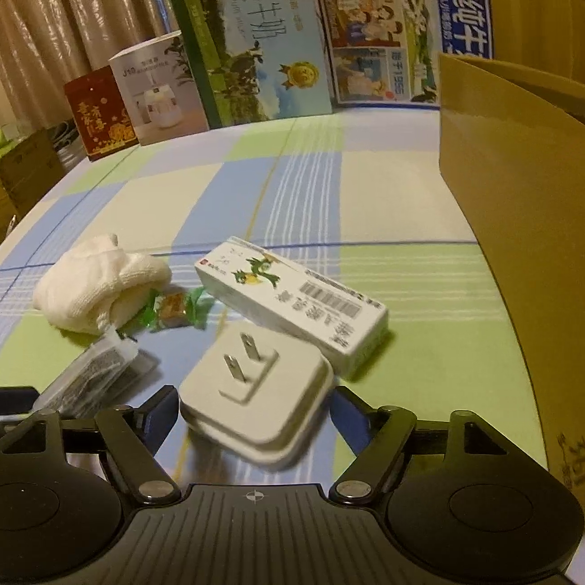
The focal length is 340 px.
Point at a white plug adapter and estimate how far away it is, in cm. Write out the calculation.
Location: (255, 396)
Opposite edges: (199, 360), (315, 421)
Apparent size = √((315 − 199)² + (421 − 360)²) = 131 px
Actual size ≈ 6.0 cm
Distance from the camera = focal length × actual size ÷ apparent size = 340 × 6.0 ÷ 131 = 15.6 cm
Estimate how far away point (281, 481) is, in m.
0.14
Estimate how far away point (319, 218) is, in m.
0.27
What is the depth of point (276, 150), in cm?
38.8
